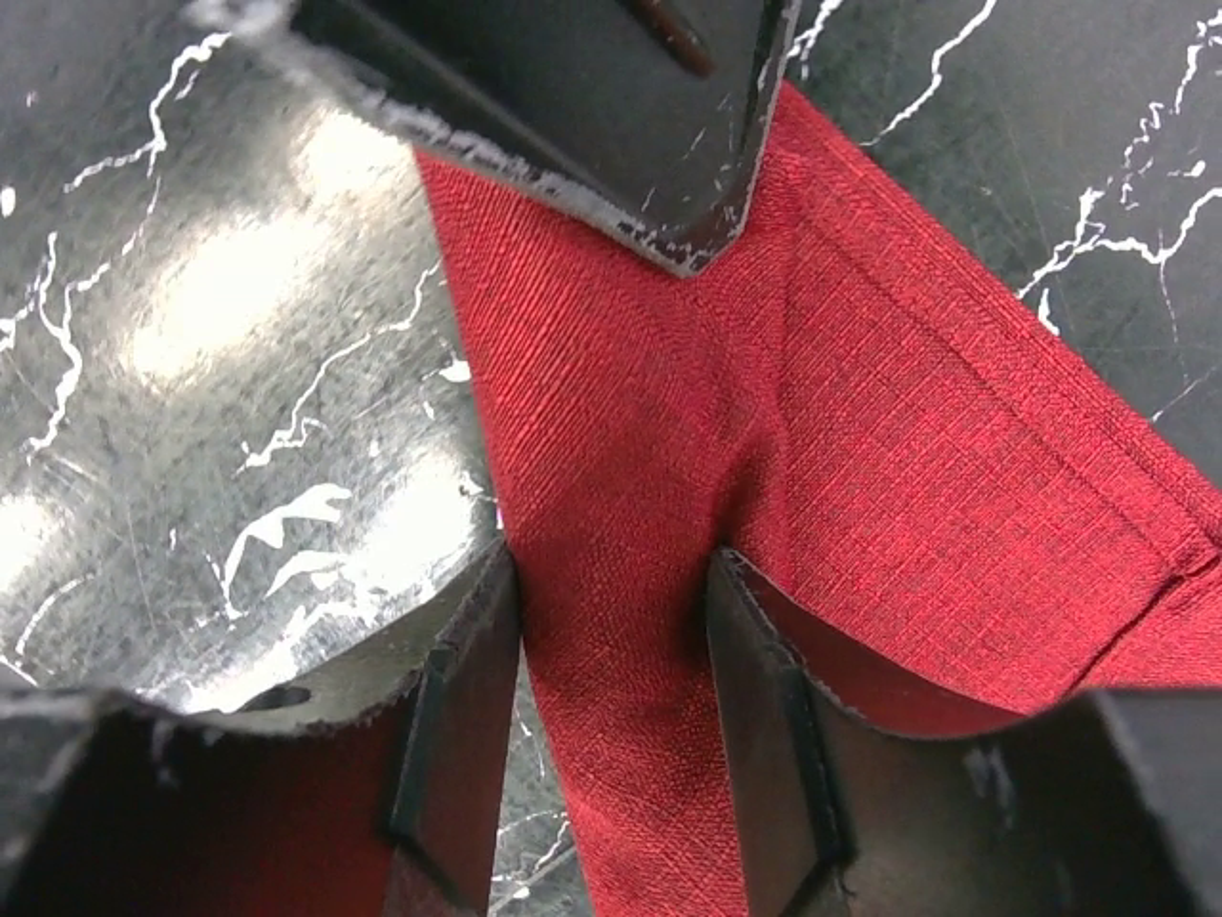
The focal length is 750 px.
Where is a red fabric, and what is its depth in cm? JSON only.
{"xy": [842, 405], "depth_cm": 14.9}
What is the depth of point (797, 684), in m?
0.081
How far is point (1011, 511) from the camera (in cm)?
15.7
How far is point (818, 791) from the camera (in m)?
0.067
